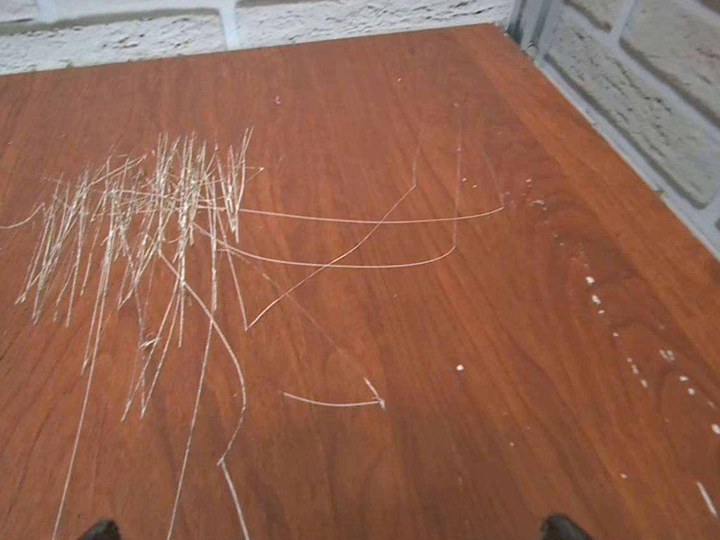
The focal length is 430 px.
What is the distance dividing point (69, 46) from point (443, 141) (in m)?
0.328

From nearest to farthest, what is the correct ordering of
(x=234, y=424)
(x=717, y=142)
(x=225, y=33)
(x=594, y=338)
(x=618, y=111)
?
(x=234, y=424)
(x=594, y=338)
(x=717, y=142)
(x=618, y=111)
(x=225, y=33)

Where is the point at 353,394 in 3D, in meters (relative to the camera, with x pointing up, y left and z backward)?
(-0.050, 0.003, -0.179)

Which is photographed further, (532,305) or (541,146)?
(541,146)

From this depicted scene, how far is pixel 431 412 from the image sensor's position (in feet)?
0.573

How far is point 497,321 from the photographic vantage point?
0.205m

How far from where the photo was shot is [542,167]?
0.282 meters

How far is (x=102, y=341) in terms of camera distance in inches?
7.50

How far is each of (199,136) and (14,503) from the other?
223 millimetres

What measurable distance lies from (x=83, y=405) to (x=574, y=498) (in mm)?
198

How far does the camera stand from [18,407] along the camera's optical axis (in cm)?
16.9

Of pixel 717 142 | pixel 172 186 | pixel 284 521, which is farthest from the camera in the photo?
pixel 717 142

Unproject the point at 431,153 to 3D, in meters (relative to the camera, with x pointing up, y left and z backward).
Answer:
(0.070, -0.046, -0.288)

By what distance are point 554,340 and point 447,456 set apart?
76mm

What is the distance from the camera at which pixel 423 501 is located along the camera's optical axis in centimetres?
15.3

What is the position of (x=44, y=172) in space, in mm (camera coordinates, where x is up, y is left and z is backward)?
(57, 202, -267)

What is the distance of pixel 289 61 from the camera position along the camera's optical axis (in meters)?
0.359

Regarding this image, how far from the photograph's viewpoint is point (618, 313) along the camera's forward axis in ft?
0.692

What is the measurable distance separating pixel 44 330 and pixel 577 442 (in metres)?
0.239

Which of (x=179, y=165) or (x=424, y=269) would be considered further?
(x=179, y=165)

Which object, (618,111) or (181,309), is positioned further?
(618,111)

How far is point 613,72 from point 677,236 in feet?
0.578

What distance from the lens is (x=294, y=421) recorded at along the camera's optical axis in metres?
0.170
